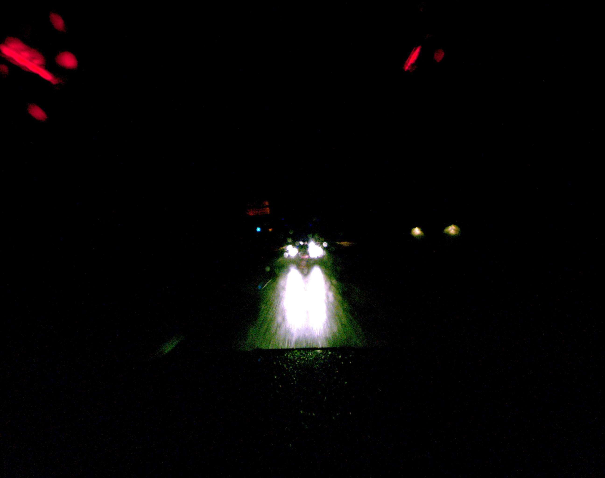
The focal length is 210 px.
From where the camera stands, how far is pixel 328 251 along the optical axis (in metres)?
26.5

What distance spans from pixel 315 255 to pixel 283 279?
5879 mm

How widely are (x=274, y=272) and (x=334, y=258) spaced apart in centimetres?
788

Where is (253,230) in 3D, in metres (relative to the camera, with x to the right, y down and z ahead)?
(-12.64, -2.78, 53.48)

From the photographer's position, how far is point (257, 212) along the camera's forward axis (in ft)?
55.0

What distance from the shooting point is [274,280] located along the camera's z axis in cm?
900

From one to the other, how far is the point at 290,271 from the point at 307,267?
189cm

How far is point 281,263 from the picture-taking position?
15680mm

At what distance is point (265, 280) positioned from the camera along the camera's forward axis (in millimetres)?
8867

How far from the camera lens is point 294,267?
13.2m

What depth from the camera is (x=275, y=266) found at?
13.5 meters

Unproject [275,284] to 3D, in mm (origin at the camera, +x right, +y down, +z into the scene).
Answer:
(-1074, 1632, 8080)

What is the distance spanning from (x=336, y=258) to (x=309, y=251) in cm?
472

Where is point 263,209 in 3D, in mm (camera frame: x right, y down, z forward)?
(-3144, -2470, 16762)

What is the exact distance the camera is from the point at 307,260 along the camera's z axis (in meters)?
16.5

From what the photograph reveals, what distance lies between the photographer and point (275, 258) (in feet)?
62.6
